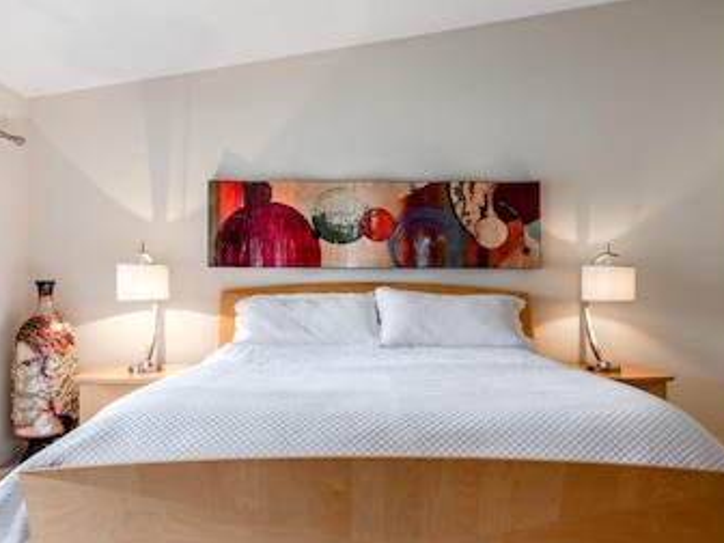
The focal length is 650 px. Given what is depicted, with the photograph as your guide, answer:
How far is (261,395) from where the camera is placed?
207 centimetres

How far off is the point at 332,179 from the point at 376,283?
0.69 m

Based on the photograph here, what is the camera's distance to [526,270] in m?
4.09

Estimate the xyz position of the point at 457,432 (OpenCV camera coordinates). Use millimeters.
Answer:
(263, 448, 1807)

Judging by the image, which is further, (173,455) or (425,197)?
(425,197)

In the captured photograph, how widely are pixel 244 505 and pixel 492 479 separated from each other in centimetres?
65

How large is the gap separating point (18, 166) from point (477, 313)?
2.90 metres

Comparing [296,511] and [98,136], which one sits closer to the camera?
[296,511]

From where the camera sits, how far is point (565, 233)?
4.12 meters

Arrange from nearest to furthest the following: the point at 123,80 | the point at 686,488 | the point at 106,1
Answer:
the point at 686,488 < the point at 106,1 < the point at 123,80

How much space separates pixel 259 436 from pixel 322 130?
2632 millimetres

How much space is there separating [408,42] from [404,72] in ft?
0.62

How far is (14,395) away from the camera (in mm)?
3629

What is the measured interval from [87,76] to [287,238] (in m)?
1.52

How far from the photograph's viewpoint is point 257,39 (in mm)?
3739

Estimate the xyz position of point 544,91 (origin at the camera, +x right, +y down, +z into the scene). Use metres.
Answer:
(1.13, -1.12, 4.12)

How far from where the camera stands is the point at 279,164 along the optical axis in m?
4.04

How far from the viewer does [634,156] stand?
414cm

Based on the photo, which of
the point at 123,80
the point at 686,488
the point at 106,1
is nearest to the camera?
the point at 686,488

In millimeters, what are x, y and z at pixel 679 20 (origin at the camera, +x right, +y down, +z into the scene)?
(1968, -1556, 4157)

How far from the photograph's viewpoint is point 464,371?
268 centimetres

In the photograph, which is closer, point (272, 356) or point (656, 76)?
point (272, 356)

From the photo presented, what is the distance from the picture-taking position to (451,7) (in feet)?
12.4
